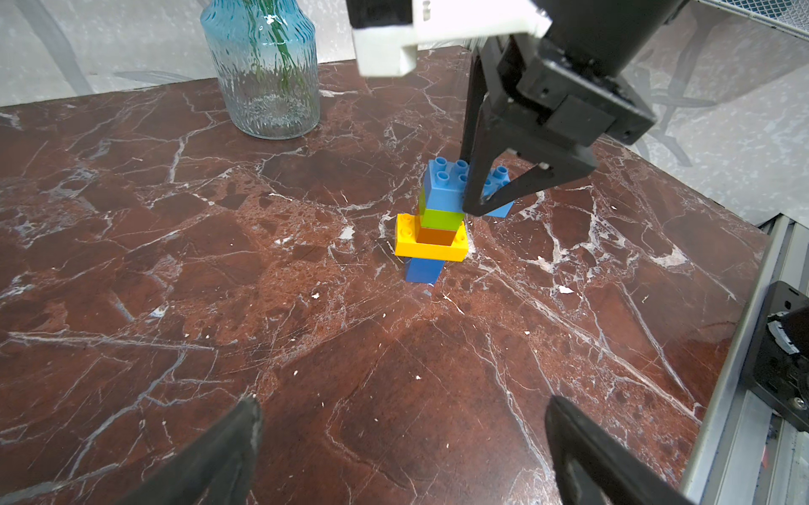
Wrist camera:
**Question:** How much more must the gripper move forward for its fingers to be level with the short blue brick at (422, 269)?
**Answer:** 17.6cm

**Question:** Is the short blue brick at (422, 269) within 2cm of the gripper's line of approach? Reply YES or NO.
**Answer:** NO

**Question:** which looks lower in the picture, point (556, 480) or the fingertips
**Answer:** point (556, 480)

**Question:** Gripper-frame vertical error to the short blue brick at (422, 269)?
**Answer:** down by 5.2cm

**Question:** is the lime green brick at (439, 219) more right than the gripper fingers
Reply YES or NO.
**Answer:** YES

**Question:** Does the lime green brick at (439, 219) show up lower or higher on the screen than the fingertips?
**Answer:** higher

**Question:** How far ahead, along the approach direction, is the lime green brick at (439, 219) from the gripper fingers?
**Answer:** 15.2cm

